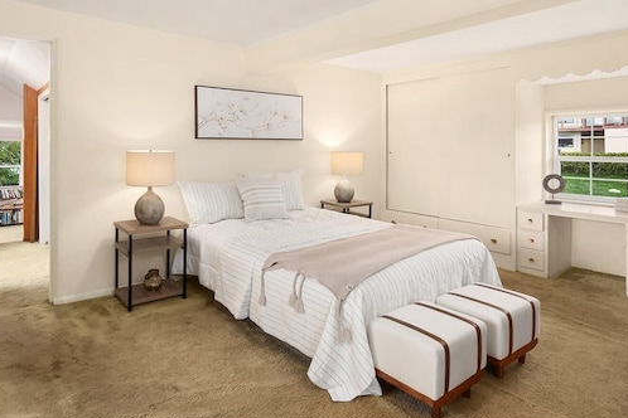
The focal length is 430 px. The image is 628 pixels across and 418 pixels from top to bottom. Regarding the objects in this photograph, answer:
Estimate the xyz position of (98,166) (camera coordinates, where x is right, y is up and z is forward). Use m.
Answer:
(-1.85, 0.36, 3.64)

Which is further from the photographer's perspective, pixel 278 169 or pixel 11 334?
pixel 278 169

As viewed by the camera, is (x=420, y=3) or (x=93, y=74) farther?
(x=93, y=74)

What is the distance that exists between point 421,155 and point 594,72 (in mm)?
1927

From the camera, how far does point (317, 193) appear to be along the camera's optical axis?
533cm

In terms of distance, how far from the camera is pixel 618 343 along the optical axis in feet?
9.77

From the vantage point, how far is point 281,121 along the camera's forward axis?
4.86m

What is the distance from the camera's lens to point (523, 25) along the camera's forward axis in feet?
12.4

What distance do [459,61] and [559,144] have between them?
148 cm

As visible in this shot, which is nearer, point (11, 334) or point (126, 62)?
point (11, 334)

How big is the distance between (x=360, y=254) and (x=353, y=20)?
1.84m

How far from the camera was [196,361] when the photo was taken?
2.61m

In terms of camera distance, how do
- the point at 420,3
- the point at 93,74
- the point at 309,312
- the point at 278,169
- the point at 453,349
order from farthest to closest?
the point at 278,169
the point at 93,74
the point at 420,3
the point at 309,312
the point at 453,349

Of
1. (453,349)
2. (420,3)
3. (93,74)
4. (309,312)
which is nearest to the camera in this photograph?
(453,349)

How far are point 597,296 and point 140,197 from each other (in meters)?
4.10

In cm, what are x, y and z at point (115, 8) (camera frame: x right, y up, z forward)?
(-153, 155, 330)

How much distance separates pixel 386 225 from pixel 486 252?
0.90 meters

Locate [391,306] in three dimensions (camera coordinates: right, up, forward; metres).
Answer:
(0.44, -0.56, 2.49)

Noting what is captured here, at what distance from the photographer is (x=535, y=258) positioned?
180 inches

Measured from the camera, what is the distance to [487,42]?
429cm

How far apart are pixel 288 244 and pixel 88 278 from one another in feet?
6.17

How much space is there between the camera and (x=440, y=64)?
5229mm

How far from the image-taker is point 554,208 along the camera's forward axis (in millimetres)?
4507
